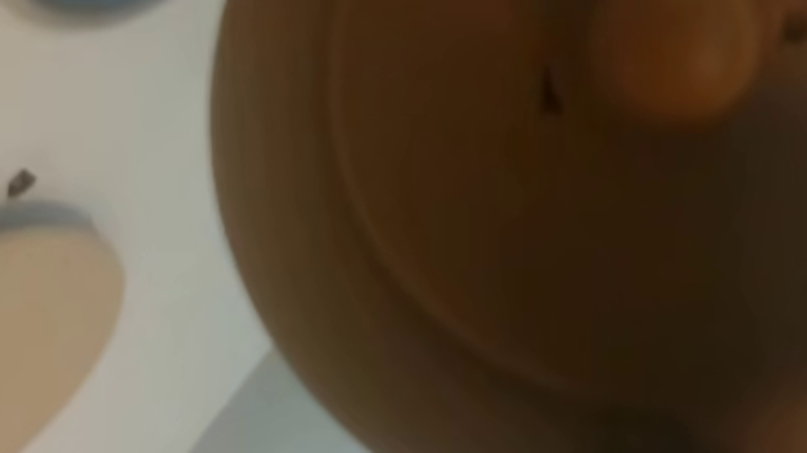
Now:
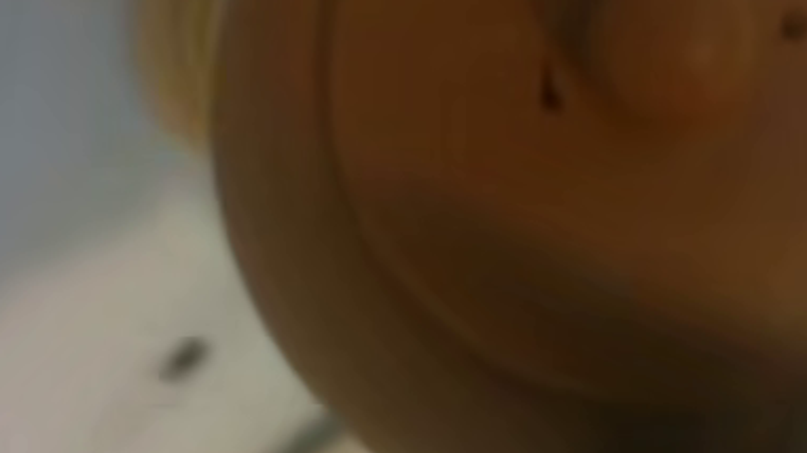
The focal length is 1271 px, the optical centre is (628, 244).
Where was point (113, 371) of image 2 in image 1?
out of view
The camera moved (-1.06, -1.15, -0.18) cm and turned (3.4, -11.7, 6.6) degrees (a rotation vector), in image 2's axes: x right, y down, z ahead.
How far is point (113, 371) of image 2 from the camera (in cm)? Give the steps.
In image 1: out of view, so can't triangulate
Estimated depth: about 22.7 cm
